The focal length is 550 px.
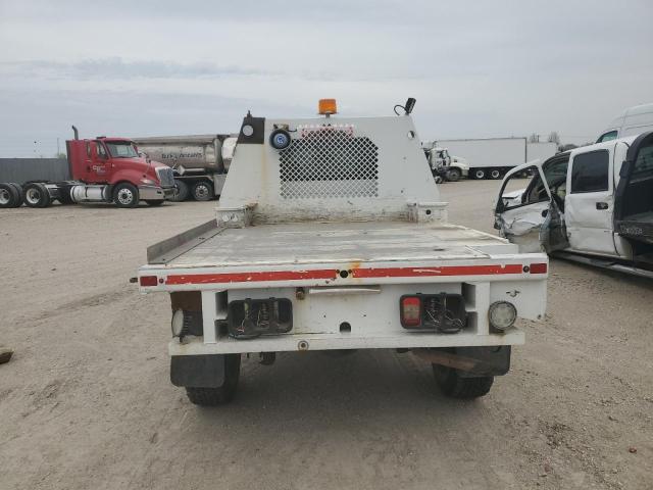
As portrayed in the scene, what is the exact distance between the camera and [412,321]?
2.99 meters

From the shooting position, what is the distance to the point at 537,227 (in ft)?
29.6

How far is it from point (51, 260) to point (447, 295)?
350 inches

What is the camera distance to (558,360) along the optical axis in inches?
185

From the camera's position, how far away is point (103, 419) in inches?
149

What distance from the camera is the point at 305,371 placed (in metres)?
4.58

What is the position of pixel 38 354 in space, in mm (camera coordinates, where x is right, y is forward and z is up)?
(-2681, 5098, -1020)

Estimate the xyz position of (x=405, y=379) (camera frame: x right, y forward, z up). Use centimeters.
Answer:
(63, 433, -106)

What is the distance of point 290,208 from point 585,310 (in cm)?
362

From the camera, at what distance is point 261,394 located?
4109 millimetres

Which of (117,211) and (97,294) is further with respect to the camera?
(117,211)

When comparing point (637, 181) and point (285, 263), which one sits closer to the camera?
point (285, 263)

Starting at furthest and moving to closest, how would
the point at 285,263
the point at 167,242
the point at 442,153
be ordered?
the point at 442,153 > the point at 167,242 > the point at 285,263

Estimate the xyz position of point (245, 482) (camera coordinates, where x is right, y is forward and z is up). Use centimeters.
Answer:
(-44, 296, -128)

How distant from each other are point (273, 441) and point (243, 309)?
97 cm

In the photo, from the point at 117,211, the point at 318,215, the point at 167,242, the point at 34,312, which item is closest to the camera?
the point at 167,242

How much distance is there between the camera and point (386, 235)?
413 cm

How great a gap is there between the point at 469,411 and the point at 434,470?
2.67 feet

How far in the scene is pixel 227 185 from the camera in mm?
5273

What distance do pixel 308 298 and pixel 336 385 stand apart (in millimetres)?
1515

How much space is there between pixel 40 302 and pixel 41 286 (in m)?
1.00

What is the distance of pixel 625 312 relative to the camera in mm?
6172

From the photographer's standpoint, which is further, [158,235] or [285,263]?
[158,235]
